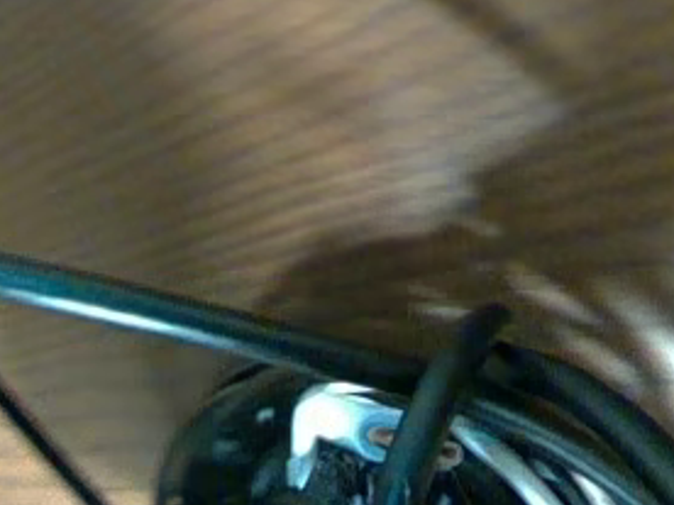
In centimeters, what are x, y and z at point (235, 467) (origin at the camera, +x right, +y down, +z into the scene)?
(-1.9, 4.0, 15.1)

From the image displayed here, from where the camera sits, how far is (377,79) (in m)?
0.123

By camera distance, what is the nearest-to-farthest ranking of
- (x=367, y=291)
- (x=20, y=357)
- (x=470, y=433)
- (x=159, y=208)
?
(x=470, y=433) < (x=367, y=291) < (x=159, y=208) < (x=20, y=357)

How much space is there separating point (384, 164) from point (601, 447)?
53 mm

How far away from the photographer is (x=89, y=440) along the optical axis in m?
0.191

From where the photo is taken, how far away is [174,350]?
0.165 m

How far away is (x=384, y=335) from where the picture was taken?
13.6cm

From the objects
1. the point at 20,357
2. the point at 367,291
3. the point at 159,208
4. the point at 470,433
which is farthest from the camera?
the point at 20,357

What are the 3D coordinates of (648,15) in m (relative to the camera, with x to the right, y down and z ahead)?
(0.040, -0.030, 0.099)

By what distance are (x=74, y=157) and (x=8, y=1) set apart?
3.5 centimetres

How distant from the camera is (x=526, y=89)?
0.363 feet

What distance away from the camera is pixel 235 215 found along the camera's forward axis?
0.147m

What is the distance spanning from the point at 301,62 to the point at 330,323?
0.045 m

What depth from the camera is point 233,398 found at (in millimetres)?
150

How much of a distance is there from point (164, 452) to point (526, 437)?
0.308ft

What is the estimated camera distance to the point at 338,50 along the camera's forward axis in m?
0.125

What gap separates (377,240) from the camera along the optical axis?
131 millimetres

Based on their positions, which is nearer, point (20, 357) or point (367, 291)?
point (367, 291)

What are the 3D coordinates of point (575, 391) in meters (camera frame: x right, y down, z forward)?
(0.034, 0.020, 0.112)

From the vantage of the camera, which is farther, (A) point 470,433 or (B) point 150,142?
(B) point 150,142

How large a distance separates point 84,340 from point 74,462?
36 millimetres

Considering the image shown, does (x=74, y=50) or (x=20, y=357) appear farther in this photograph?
(x=20, y=357)

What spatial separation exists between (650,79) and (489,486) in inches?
2.40
